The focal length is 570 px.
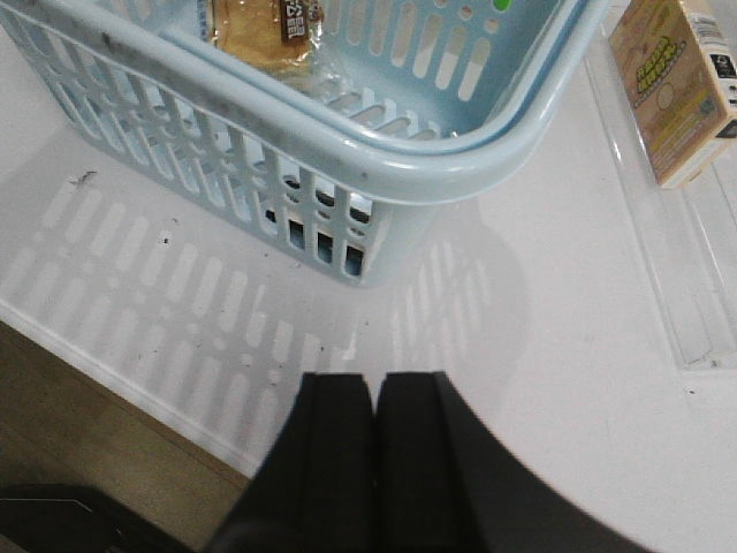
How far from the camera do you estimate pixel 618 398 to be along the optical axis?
363mm

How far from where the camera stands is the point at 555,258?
40.2 cm

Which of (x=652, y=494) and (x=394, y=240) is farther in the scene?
(x=652, y=494)

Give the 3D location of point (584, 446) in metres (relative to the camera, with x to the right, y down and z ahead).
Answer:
(0.133, 0.111, 0.347)

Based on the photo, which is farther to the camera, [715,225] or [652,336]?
[715,225]

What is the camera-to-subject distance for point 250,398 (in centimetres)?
33.7

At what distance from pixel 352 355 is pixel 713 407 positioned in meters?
0.234

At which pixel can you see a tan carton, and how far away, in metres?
(674, 86), 0.412 metres

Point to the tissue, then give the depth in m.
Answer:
[325,247], 0.340 m

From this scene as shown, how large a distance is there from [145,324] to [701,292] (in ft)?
1.235

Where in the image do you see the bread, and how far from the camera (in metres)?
(267, 28), 0.393 metres

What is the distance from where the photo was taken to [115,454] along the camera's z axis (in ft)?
3.368

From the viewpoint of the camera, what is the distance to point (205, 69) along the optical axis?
7.96 inches

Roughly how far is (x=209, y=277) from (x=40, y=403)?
2.887ft

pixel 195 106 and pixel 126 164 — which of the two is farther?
pixel 126 164

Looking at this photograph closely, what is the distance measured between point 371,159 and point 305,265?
7.51 inches

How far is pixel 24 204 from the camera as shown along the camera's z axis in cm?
37.4

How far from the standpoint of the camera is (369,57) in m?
0.434

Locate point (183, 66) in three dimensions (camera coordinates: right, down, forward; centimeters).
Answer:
(-6.4, -7.0, 20.3)

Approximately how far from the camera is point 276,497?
0.076 m
